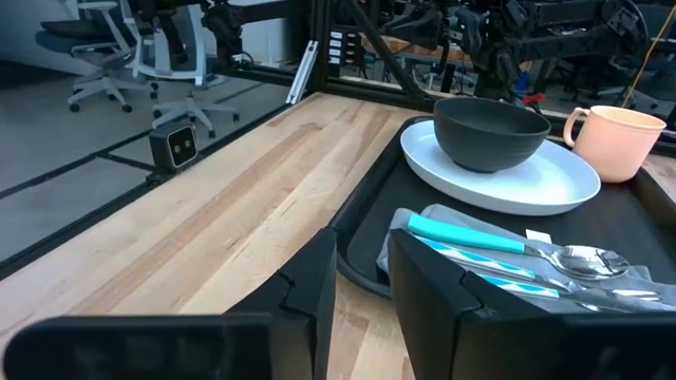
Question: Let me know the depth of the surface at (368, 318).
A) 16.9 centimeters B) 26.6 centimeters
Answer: B) 26.6 centimeters

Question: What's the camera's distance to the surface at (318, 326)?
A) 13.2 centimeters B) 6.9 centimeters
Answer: B) 6.9 centimeters

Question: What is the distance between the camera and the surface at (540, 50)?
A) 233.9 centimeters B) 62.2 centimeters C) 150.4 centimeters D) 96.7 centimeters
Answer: B) 62.2 centimeters

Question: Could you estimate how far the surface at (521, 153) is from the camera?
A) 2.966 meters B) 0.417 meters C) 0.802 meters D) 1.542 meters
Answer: B) 0.417 meters

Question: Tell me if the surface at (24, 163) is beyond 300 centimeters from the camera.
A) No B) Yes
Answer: A) No

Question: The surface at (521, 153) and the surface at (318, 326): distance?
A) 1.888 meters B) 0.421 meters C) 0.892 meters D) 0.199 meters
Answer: B) 0.421 meters

